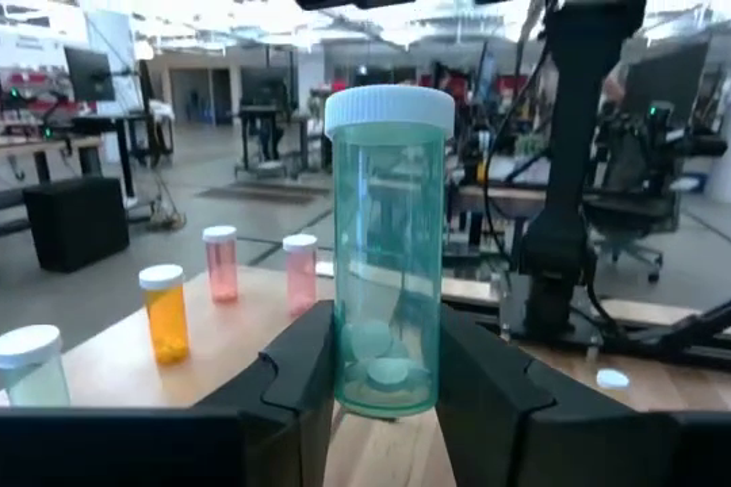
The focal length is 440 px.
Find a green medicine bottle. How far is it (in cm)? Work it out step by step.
Location: (385, 244)
Opposite edges: (371, 417), (391, 84)
Size in pixels = sqrt((391 - 371)**2 + (417 - 84)**2) = 334 px
Actual size ~ 6.7 cm
Distance = focal length * actual size / size in pixels = 440 * 6.7 / 334 = 8.8 cm
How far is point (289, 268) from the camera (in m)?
0.35
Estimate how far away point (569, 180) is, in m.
0.54
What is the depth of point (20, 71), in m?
4.01
